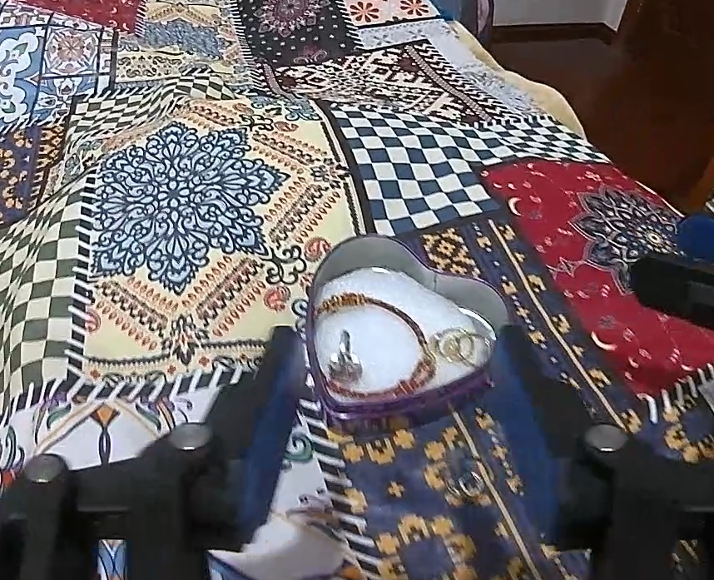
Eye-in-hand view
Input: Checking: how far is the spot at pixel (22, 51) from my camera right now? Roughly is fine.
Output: 16 in
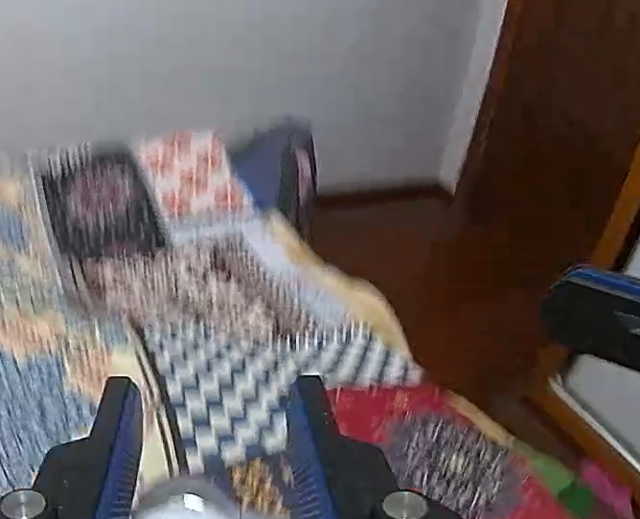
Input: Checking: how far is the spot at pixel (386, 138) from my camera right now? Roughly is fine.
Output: 82 in
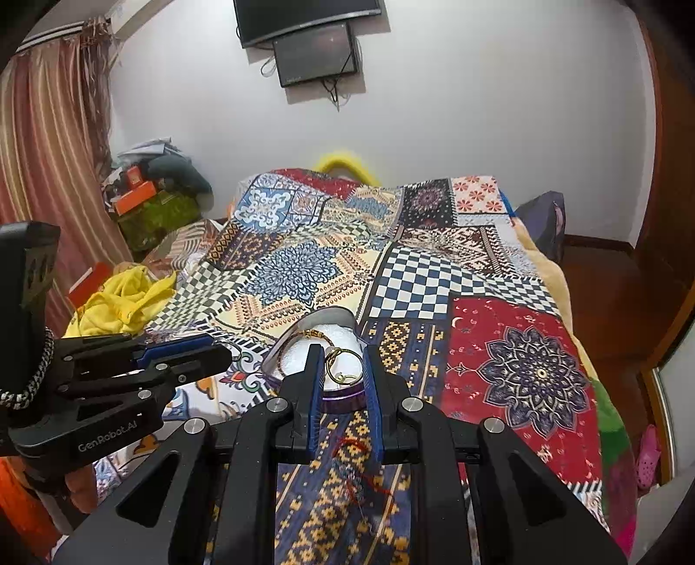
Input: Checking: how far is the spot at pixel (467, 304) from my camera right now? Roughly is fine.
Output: 11 in
